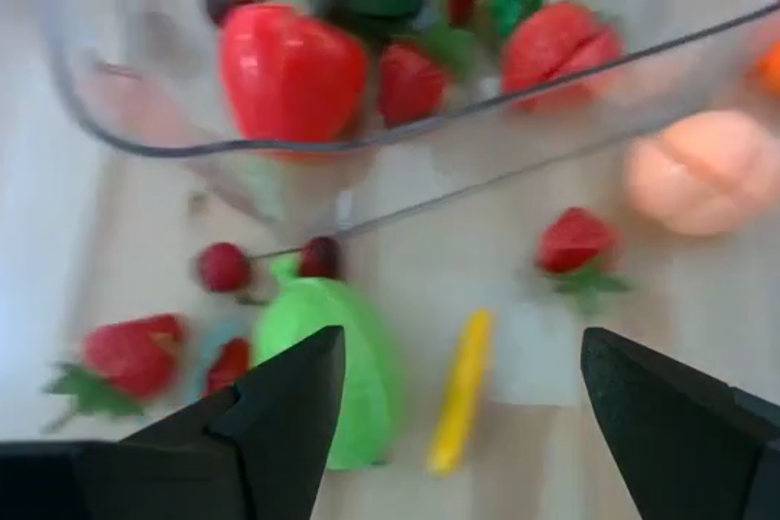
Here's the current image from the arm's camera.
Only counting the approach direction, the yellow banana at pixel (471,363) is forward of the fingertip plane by 0.067 m.
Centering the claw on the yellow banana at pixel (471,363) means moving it 0.009 m to the right and 0.046 m down.
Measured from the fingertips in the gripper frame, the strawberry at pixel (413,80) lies 0.014 m to the left, 0.061 m up and 0.111 m forward.
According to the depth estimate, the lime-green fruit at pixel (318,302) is 0.165 m from the camera.
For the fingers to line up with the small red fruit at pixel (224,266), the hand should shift 0.090 m to the left.
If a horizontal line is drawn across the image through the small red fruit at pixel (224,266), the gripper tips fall below it.
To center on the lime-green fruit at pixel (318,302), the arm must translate left.
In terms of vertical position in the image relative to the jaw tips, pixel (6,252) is further up.
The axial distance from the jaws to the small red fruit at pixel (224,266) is 0.078 m.
